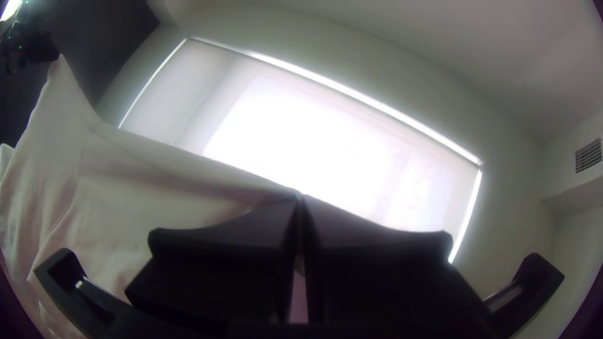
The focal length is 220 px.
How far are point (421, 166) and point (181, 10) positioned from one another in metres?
1.884

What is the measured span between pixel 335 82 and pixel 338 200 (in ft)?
1.713

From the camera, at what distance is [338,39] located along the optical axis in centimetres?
103.9

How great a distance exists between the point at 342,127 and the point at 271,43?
61.1 cm

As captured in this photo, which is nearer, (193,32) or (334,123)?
(334,123)

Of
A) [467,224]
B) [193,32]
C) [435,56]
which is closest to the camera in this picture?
[467,224]

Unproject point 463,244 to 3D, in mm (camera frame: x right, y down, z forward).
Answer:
(718, 447, 679)

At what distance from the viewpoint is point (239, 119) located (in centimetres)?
94.4

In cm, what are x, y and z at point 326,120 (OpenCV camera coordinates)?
(10.5, -10.1, 90.7)

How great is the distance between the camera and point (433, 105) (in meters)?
0.887

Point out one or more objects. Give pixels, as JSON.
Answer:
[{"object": "t-shirt", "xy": [125, 189]}]

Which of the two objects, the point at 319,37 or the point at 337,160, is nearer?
the point at 337,160

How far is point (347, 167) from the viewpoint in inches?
32.94

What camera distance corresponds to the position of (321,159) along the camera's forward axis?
85.5 centimetres

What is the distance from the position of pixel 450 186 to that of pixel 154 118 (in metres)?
1.528

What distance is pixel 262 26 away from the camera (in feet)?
3.670

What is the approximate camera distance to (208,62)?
1.081 meters

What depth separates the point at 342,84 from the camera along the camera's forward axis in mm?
950
